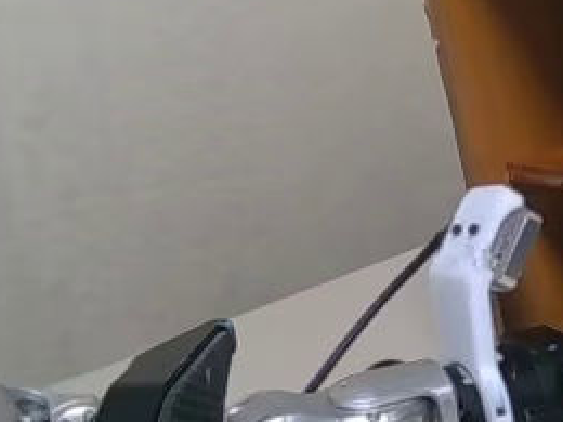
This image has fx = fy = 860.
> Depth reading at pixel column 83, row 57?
88.4 cm.
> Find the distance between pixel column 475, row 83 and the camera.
39.3 cm.
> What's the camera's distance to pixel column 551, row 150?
40.4 cm.
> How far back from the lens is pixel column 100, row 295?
91.2 cm.
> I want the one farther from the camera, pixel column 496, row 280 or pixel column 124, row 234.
Pixel column 124, row 234.
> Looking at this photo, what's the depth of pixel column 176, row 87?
90.6 cm.
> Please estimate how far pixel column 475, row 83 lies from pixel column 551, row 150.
5.1 cm.
